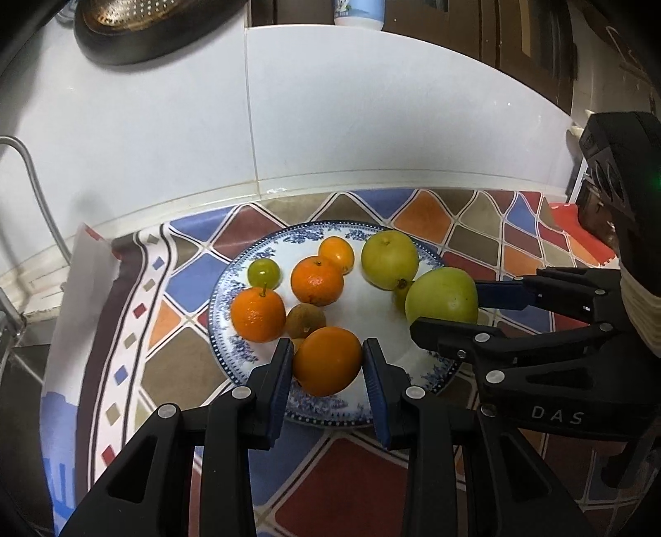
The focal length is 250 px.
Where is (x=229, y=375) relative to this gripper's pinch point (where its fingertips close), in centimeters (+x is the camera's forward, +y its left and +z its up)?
(1.9, 6.4, -2.7)

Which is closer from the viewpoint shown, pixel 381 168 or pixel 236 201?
pixel 236 201

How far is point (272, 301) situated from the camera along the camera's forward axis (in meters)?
0.170

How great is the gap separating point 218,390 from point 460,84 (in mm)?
426

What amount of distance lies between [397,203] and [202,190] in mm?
235

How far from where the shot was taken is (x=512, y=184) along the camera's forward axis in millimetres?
347

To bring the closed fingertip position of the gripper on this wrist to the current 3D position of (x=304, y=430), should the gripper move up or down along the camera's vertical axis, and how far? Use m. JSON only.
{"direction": "down", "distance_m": 0.056}

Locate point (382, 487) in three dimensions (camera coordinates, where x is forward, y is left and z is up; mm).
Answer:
(107, -31, -118)

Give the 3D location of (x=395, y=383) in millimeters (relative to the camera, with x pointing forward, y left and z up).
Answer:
(84, -25, -37)

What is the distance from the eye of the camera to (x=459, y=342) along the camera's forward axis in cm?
10.5

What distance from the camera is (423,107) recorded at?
247mm

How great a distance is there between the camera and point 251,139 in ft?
0.772

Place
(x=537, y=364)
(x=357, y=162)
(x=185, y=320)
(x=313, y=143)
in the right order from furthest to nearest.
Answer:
(x=357, y=162), (x=313, y=143), (x=185, y=320), (x=537, y=364)

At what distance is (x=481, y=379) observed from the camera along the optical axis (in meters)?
0.075

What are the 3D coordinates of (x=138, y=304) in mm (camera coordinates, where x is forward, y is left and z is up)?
(209, 195, -24)

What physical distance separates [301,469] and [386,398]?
88 mm

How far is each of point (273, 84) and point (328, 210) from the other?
0.156 meters

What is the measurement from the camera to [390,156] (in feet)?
0.946

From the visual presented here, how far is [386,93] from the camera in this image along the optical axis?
22.9cm

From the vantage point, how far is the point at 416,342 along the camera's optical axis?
133 mm

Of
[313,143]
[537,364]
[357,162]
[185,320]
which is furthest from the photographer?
[357,162]

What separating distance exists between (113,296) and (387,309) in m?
0.292

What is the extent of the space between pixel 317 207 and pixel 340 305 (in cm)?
12.6

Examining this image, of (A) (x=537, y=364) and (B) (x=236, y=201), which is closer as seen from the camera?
(A) (x=537, y=364)

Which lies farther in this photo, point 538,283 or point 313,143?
point 313,143

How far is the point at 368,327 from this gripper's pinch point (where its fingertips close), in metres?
0.069

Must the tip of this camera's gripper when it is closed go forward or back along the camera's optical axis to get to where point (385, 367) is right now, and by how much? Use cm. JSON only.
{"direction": "back", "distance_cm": 3.8}
